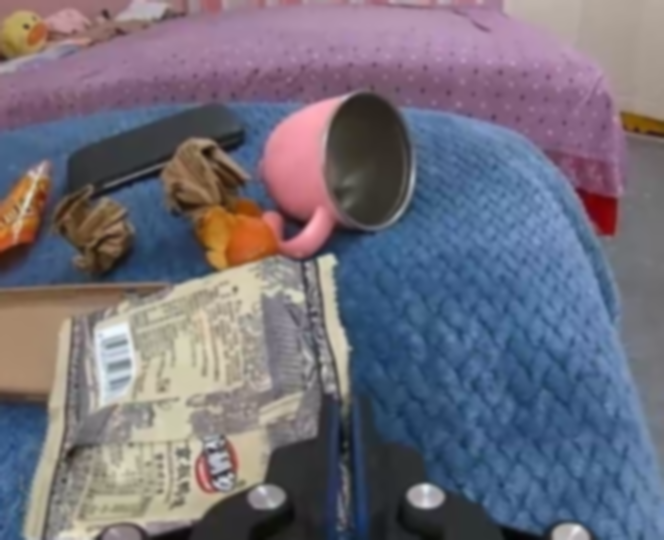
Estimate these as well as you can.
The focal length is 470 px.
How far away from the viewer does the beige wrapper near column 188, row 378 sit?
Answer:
The beige wrapper near column 188, row 378 lies at roughly 15 cm from the camera.
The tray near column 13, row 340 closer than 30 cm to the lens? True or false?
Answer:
true
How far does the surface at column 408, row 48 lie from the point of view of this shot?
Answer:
The surface at column 408, row 48 lies at roughly 91 cm from the camera.
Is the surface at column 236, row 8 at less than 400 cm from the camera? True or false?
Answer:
true
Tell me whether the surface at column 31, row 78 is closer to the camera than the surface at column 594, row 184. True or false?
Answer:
false
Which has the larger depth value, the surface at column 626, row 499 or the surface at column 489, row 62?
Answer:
Comparing the surface at column 489, row 62 and the surface at column 626, row 499, the more distant object is the surface at column 489, row 62.
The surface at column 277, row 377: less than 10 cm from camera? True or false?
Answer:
false
